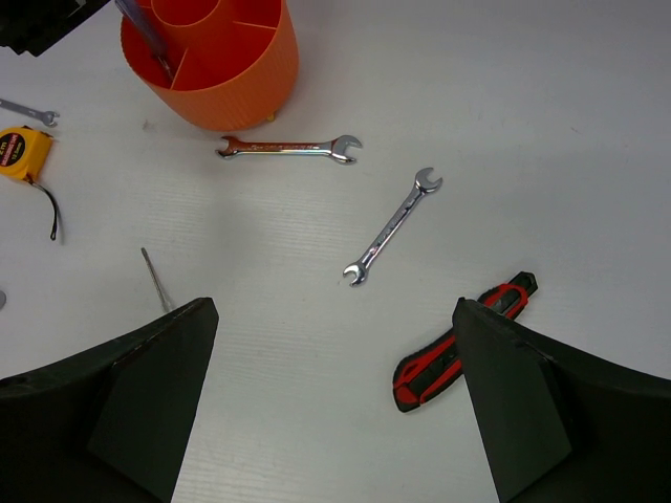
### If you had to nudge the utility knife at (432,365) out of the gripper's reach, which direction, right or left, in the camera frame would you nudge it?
Right

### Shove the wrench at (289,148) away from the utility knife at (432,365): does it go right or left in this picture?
Left

